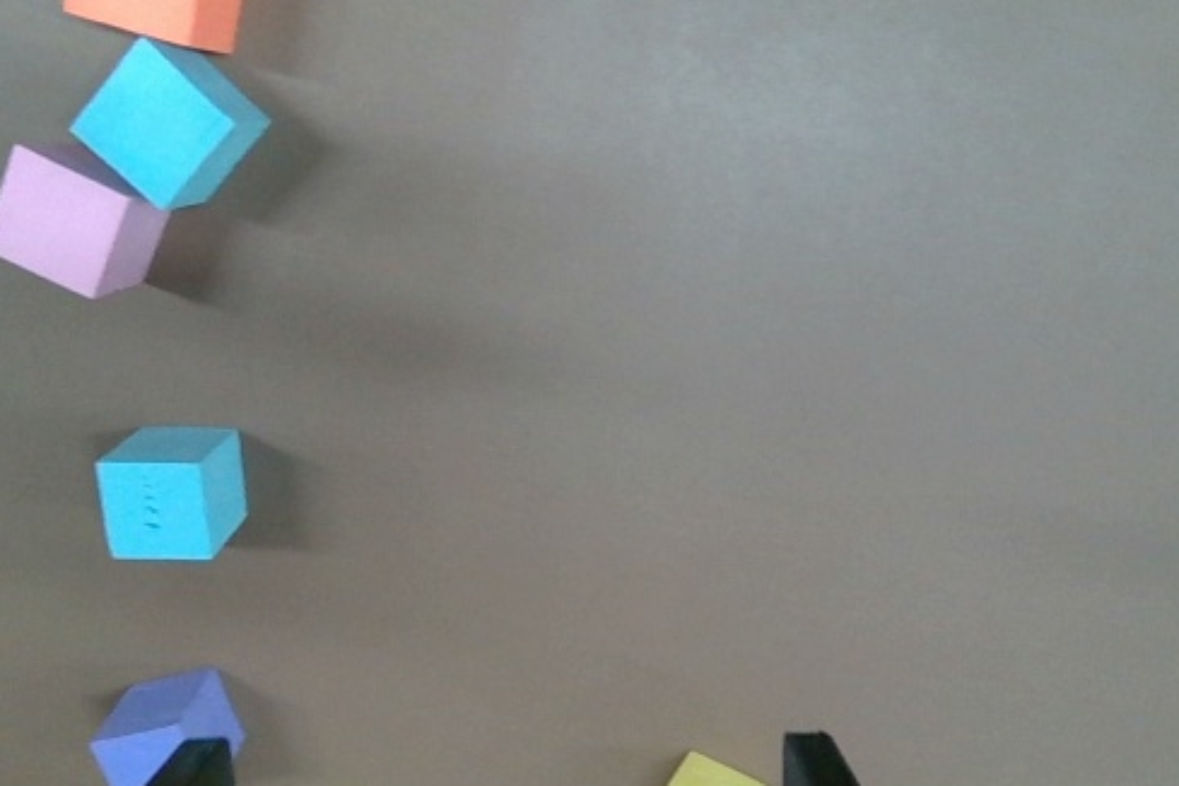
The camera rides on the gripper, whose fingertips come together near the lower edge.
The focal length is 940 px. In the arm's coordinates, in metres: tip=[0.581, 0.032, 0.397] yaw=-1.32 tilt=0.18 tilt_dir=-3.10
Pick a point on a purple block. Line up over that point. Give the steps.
Purple block: at (71, 225)
Where the gripper would land: (570, 317)
Gap right in the picture ≈ -0.252 m
Gap up in the picture ≈ 0.063 m
Picture right, in the arm's axes = (cos(yaw), sin(yaw)) = (cos(-1.32), sin(-1.32)) = (0.248, -0.969)
Picture up, in the arm's axes = (-sin(yaw), cos(yaw)) = (0.969, 0.248)
Move = gap right * picture right + gap up * picture up = -0.252 * (0.248, -0.969) + 0.063 * (0.969, 0.248) = (-0.001, 0.260) m
Goal = tip + move = (0.581, 0.032) + (-0.001, 0.260) = (0.580, 0.292) m
Distance to move = sqrt((-0.001)^2 + 0.260^2) = 0.260 m
Already lined up (within 0.02 m)? 0.260 >= 0.02, so no
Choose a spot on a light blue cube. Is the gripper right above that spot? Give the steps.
Light blue cube: at (172, 481)
Where the gripper would land: (570, 317)
Gap right in the picture ≈ -0.220 m
Gap up in the picture ≈ -0.078 m
Picture right, in the arm's axes = (cos(yaw), sin(yaw)) = (cos(-1.32), sin(-1.32)) = (0.248, -0.969)
Picture up, in the arm's axes = (-sin(yaw), cos(yaw)) = (0.969, 0.248)
Move = gap right * picture right + gap up * picture up = -0.220 * (0.248, -0.969) + (-0.078) * (0.969, 0.248) = (-0.130, 0.194) m
Goal = tip + move = (0.581, 0.032) + (-0.130, 0.194) = (0.451, 0.226) m
Distance to move = sqrt((-0.130)^2 + 0.194^2) = 0.234 m
Lined up (within 0.02 m)? 0.234 >= 0.02, so no
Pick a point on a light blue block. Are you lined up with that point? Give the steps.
Light blue block: at (167, 119)
Where the gripper would land: (570, 317)
Gap right in the picture ≈ -0.197 m
Gap up in the picture ≈ 0.114 m
Picture right, in the arm's axes = (cos(yaw), sin(yaw)) = (cos(-1.32), sin(-1.32)) = (0.248, -0.969)
Picture up, in the arm's axes = (-sin(yaw), cos(yaw)) = (0.969, 0.248)
Move = gap right * picture right + gap up * picture up = -0.197 * (0.248, -0.969) + 0.114 * (0.969, 0.248) = (0.062, 0.219) m
Goal = tip + move = (0.581, 0.032) + (0.062, 0.219) = (0.643, 0.251) m
Distance to move = sqrt(0.062^2 + 0.219^2) = 0.228 m
Lined up (within 0.02 m)? 0.228 >= 0.02, so no
